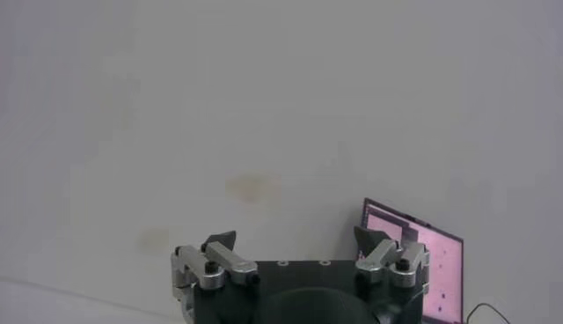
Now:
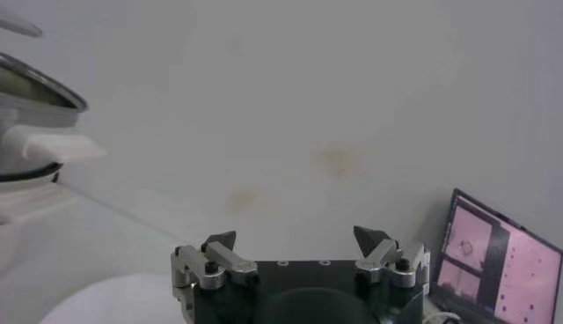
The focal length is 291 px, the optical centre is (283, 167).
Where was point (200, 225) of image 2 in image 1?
[108, 275]
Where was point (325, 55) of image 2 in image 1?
[225, 84]
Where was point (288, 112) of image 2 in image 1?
[194, 143]
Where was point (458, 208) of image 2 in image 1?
[370, 215]
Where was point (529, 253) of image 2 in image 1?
[435, 247]
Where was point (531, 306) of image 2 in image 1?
[443, 295]
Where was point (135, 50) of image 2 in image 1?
[9, 92]
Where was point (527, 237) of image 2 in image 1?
[432, 232]
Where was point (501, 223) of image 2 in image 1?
[410, 223]
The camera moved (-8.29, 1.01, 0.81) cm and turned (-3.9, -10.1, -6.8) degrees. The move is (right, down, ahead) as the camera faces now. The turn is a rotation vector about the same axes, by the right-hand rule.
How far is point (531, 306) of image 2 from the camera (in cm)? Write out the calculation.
Match in image 1: (443, 295)
Lens distortion: small
Corrected for the turn = (443, 295) rotated by (3.9, 10.1, 6.8) degrees = (493, 308)
Parallax in x = 493 - 531 = -38 px
Pixels from centre = 493 - 283 = 210 px
Depth = (focal length · move right - pixels from centre · move ahead) / parallax = (291 · (-8.29) - 210 · 0.81) / (-38) = (-2412.39 - 170.1) / (-38) = -2582.49 / (-38) = 68.0 cm
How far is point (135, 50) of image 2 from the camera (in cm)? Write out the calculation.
Match in image 1: (9, 92)
Lens distortion: small
Corrected for the turn = (9, 92) rotated by (3.9, 10.1, 6.8) degrees = (98, 56)
Parallax in x = 98 - 135 = -37 px
Pixels from centre = 98 - 283 = -185 px
Depth = (focal length · move right - pixels from centre · move ahead) / parallax = (291 · (-8.29) - (-185) · 0.81) / (-37) = (-2412.39 - (-149.85)) / (-37) = -2262.54 / (-37) = 61.1 cm
